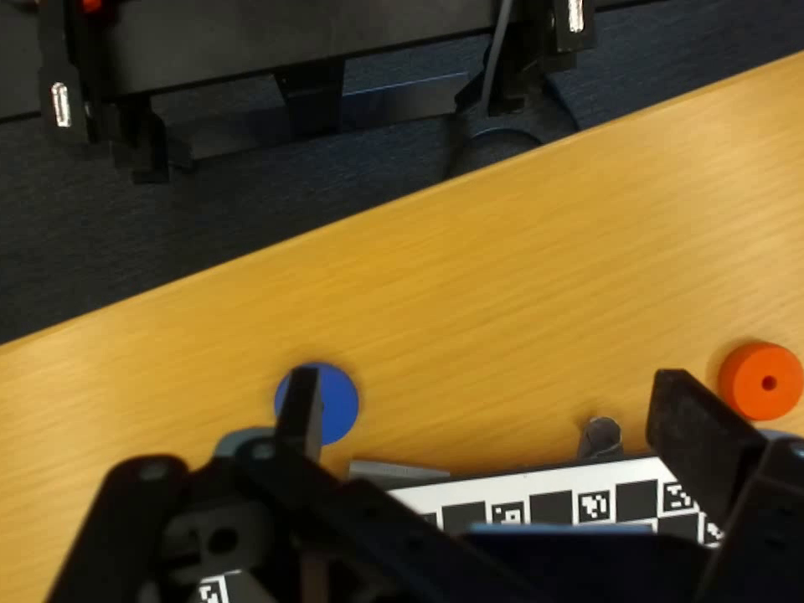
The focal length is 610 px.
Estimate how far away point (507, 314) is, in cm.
28.4
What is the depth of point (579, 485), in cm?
27.8
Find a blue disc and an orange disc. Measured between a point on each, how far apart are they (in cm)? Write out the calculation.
Blue disc: pixel (340, 410), depth ~ 27.2 cm
Orange disc: pixel (750, 380), depth ~ 28.6 cm
Difference in the image plane ~ 19.0 cm
Depth difference = 28.6 - 27.2 = 1.4 cm
Straight-line distance = sqrt(difference in the image plane**2 + depth difference**2) = sqrt(19.0**2 + 1.4**2) = 19.1 cm
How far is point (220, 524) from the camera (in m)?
0.112
